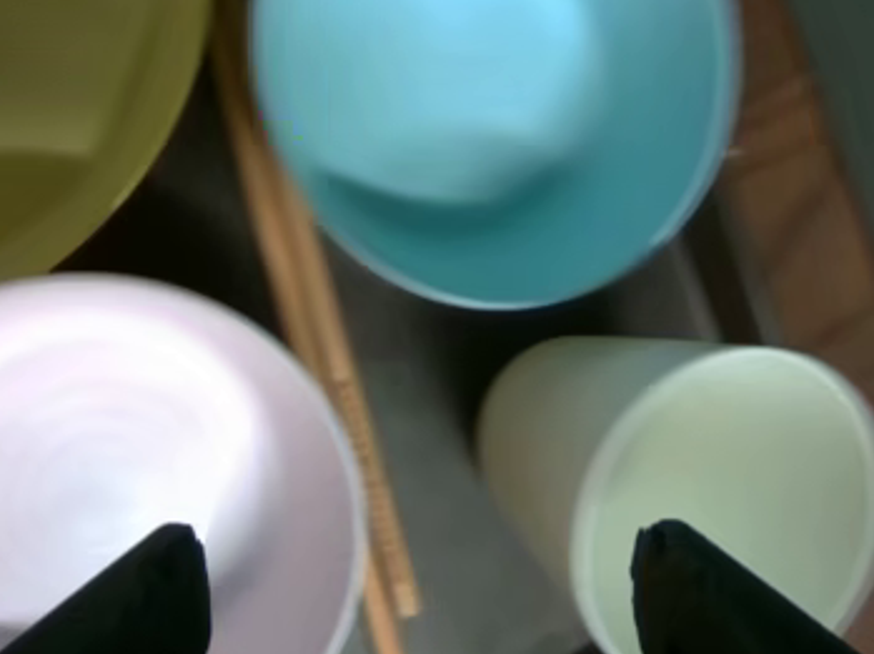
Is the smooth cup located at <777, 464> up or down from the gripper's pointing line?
down
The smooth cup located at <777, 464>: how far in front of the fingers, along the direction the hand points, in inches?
3.3 inches
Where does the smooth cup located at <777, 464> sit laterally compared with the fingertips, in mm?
87 millimeters to the right
